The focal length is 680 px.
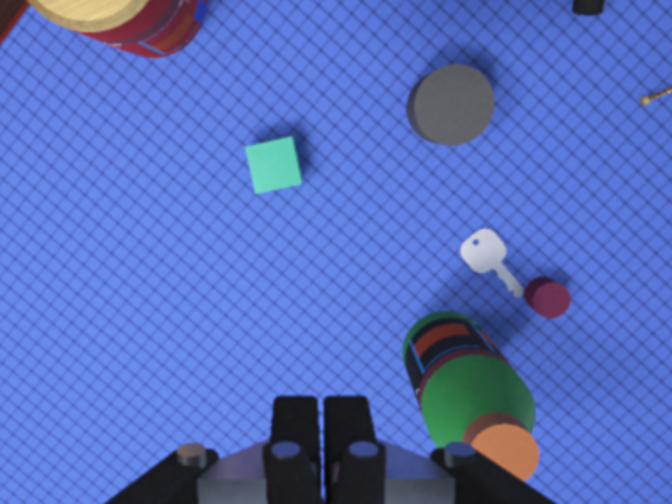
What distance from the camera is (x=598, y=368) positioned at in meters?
0.44

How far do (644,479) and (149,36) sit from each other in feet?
1.33

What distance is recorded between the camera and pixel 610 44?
1.338 ft

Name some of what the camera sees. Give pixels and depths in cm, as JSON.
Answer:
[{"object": "cap", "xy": [546, 297], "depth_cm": 41.5}, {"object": "bolt", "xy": [647, 100], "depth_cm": 40.8}, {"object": "key", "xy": [489, 257], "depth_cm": 42.5}, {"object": "can", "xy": [120, 2], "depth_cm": 28.0}, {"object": "cube", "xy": [273, 164], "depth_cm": 38.8}, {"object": "cylinder", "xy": [450, 105], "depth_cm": 37.6}]

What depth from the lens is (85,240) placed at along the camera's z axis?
42.0 centimetres

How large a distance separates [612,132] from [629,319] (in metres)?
0.12

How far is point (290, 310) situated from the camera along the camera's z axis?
1.414ft

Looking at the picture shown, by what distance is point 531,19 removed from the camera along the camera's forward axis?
1.326 feet

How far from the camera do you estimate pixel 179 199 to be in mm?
417

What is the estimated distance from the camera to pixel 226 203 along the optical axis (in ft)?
1.37

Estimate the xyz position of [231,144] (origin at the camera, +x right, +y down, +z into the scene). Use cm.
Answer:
(-6.4, -6.5, 41.2)

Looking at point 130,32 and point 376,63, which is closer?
point 130,32

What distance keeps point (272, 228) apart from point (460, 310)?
0.13 m

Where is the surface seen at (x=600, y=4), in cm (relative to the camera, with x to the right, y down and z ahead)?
(14.3, -13.5, 38.9)

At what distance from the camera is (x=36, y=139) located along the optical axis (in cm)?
40.8

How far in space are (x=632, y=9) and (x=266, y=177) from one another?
0.745 feet
